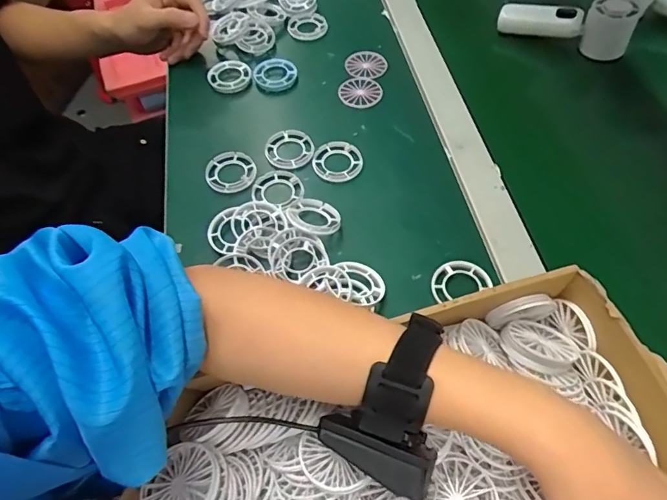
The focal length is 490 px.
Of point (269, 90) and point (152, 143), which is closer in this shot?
point (269, 90)

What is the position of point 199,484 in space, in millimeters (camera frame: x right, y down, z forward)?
(-84, 147, 304)

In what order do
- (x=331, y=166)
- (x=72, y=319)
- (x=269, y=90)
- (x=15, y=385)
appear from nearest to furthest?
1. (x=15, y=385)
2. (x=72, y=319)
3. (x=331, y=166)
4. (x=269, y=90)

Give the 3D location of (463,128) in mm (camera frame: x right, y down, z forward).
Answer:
(143, -133, 533)

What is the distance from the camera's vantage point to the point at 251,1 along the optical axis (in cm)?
64.8

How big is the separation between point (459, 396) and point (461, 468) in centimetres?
9.9

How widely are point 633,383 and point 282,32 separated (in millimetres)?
568

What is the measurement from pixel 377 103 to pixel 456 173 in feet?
0.431

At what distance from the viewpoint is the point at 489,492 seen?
0.308 m

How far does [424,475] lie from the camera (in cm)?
27.3

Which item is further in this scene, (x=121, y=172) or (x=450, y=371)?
(x=121, y=172)

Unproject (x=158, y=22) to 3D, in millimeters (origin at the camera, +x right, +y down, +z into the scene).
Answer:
(-201, -260, 555)

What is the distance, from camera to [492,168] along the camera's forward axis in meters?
0.509

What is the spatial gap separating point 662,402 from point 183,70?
58.3cm

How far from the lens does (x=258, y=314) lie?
0.938 feet

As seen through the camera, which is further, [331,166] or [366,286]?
[331,166]

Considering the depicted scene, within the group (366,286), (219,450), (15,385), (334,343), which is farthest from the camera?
(366,286)

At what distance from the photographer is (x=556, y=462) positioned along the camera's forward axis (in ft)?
0.781

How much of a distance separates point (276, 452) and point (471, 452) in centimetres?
13.1

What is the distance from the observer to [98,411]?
0.704 feet

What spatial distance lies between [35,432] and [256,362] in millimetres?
113

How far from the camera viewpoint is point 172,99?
22.42 inches

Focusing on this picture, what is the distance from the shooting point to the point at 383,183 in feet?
1.693
